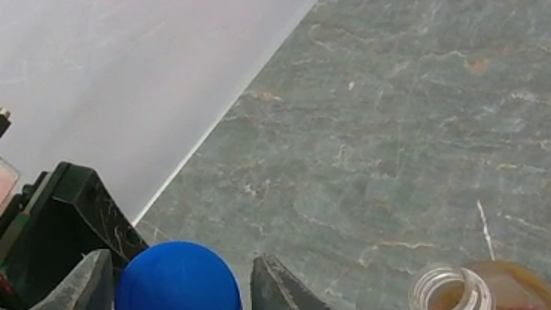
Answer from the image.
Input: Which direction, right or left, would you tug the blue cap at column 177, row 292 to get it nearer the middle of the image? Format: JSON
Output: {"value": "right"}
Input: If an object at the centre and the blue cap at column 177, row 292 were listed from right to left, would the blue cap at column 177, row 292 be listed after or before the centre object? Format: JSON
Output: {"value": "after"}
